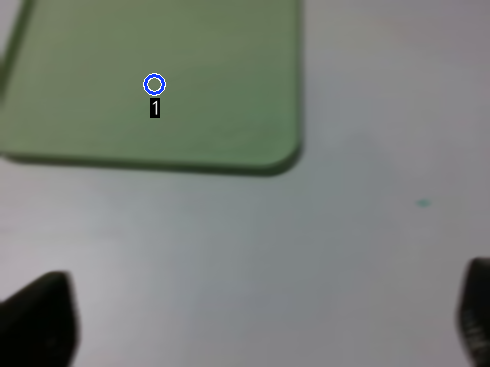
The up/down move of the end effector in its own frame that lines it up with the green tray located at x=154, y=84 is 2 millimetres up.
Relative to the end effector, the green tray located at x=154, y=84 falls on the left.
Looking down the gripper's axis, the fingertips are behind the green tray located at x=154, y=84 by 292 millimetres.
